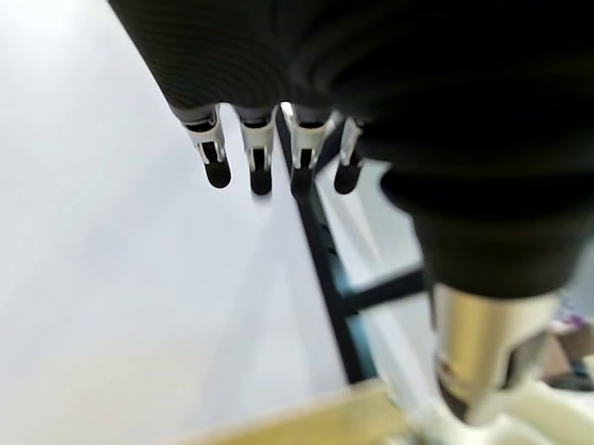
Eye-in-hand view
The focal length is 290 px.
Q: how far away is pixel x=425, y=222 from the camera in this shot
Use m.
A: 0.069
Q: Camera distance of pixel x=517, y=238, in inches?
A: 2.3
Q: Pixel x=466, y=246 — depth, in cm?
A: 6.7
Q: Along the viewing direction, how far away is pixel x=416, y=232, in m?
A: 0.074
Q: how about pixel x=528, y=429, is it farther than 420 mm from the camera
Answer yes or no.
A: No
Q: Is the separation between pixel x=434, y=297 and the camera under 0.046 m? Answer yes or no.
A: No
